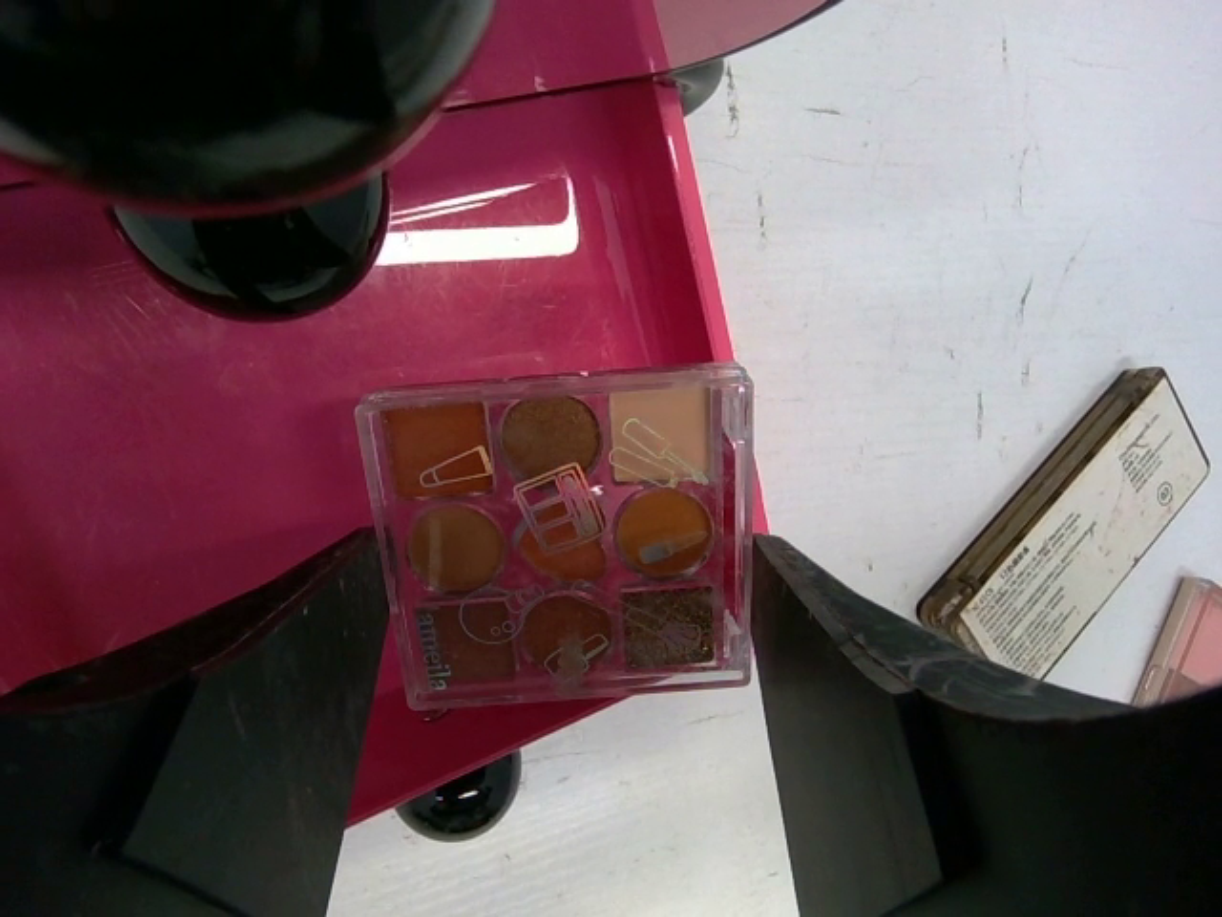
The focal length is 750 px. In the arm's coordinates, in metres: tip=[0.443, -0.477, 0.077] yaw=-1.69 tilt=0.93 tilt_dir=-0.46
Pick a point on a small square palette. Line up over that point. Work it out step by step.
Small square palette: pixel (562, 516)
Going straight down, the gripper lands at: (569, 550)
Offset right in the picture ≈ -0.005 m
Offset up in the picture ≈ 0.007 m
Picture right, in the arm's axes = (cos(yaw), sin(yaw)) = (cos(-1.69), sin(-1.69)) = (-0.119, -0.993)
Picture up, in the arm's axes = (-sin(yaw), cos(yaw)) = (0.993, -0.119)
Move = offset right × picture right + offset up × picture up = -0.005 × (-0.119, -0.993) + 0.007 × (0.993, -0.119) = (0.008, 0.004) m
Target = tip + move = (0.443, -0.477) + (0.008, 0.004) = (0.451, -0.473) m
Length of the move = √(0.008² + 0.004²) = 0.009 m
Lined up to begin with (within 0.02 m)? 0.009 < 0.02, so yes
